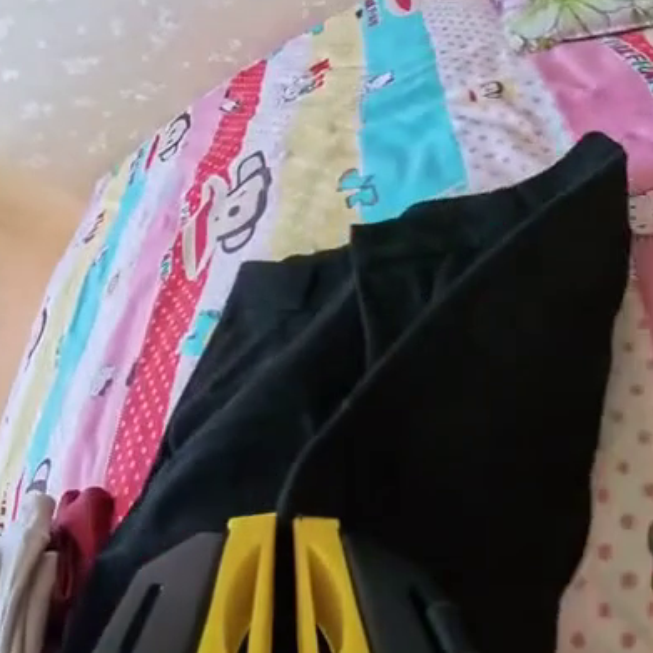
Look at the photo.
- range to pixel [87, 511]: 40.4 cm
- viewer distance to pixel [590, 645]: 16.4 cm
- depth margin pixel [488, 167] over pixel [595, 440]: 18.1 cm
- straight-line distance pixel [590, 645] to pixel [87, 511]: 44.6 cm
- camera-nearest of pixel [0, 381] and pixel [127, 446]: Pixel [127, 446]
